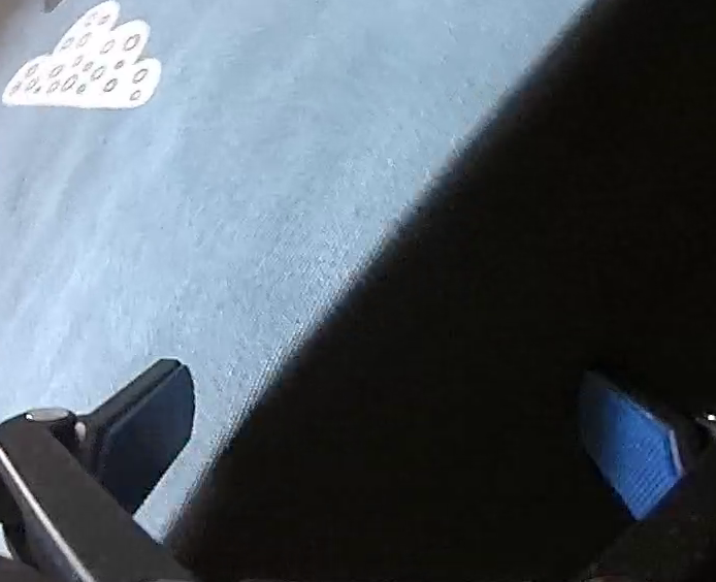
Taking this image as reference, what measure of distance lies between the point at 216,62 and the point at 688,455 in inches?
10.20

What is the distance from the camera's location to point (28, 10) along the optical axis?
442 mm

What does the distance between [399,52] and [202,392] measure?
0.424ft

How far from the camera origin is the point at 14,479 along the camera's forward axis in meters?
0.087

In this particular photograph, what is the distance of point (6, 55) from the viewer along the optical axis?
426 millimetres

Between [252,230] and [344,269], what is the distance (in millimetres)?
42

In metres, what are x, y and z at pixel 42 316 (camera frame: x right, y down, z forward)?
(-0.124, 0.012, 0.286)

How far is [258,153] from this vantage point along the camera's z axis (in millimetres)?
264

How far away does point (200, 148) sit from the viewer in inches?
11.09

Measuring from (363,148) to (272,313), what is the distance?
0.059 m

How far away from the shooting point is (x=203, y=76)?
11.87 inches

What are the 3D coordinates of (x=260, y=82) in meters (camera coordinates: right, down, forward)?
(-0.037, -0.078, 0.281)

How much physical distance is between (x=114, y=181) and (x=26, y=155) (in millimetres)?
83

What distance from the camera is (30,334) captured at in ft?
0.933

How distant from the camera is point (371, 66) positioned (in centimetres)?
25.6

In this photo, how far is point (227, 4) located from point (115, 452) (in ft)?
0.824

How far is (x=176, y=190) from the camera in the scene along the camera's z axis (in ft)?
0.911

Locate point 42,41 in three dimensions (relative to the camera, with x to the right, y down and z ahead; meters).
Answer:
(-0.186, -0.140, 0.405)
